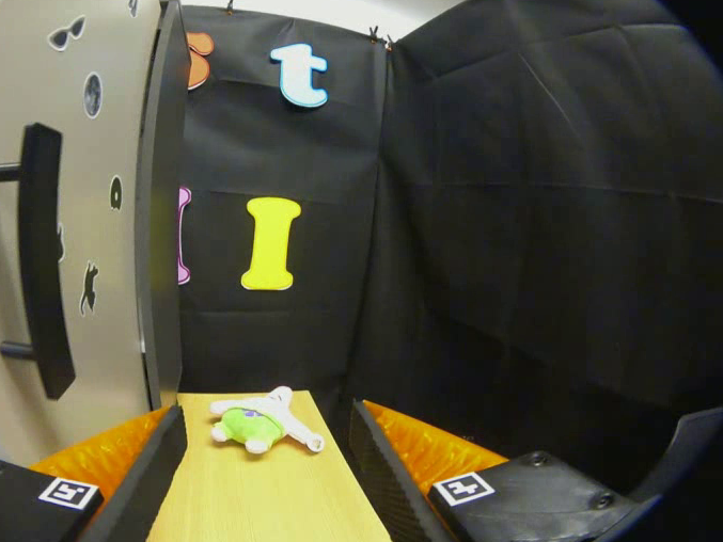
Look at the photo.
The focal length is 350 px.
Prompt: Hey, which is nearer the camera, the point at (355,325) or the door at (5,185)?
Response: The door at (5,185).

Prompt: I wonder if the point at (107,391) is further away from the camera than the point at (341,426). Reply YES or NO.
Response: NO

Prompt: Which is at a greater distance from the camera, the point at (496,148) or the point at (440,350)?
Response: My answer is the point at (440,350).

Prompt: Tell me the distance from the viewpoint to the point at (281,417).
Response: Somewhere near 26.0 inches.

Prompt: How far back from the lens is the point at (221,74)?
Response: Around 31.3 inches.

